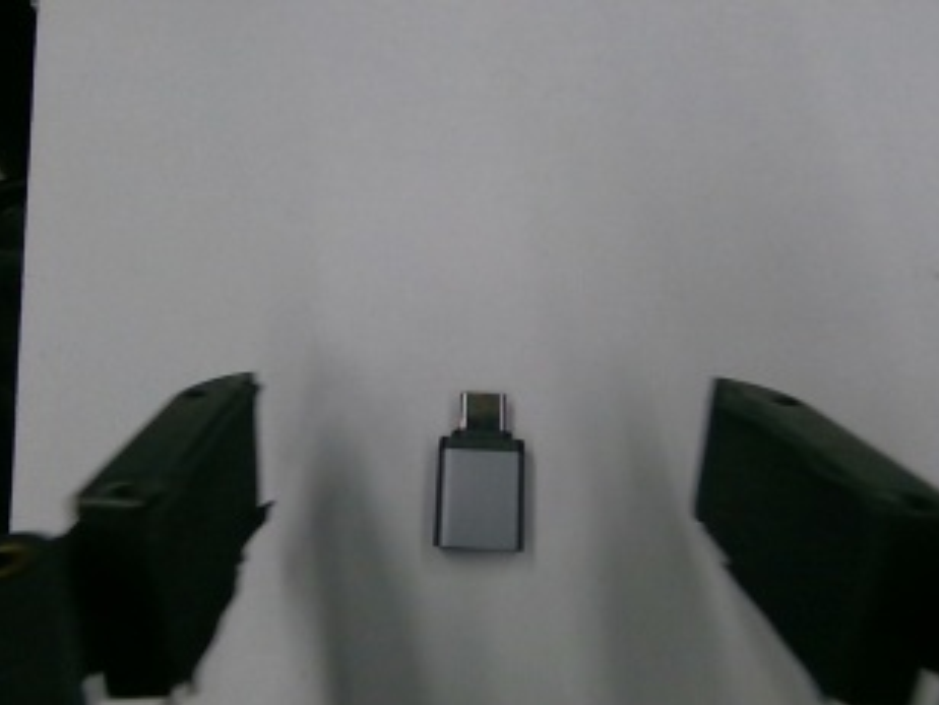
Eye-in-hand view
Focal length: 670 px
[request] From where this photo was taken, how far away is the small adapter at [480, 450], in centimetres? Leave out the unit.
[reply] 11.1
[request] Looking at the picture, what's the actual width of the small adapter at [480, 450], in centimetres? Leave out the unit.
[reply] 1.4
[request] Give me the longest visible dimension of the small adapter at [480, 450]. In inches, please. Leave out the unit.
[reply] 1.0
